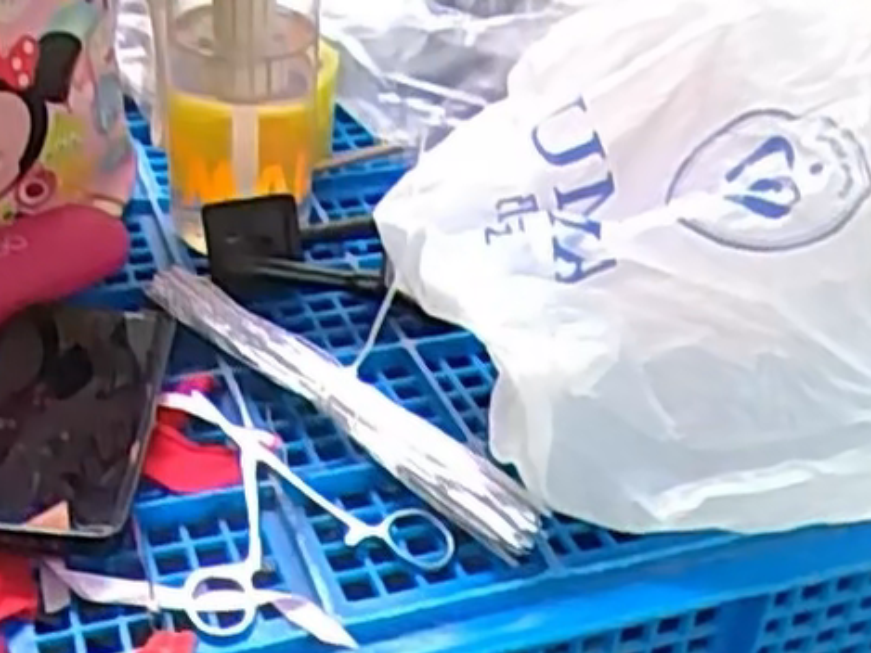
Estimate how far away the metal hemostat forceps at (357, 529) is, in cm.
53.5
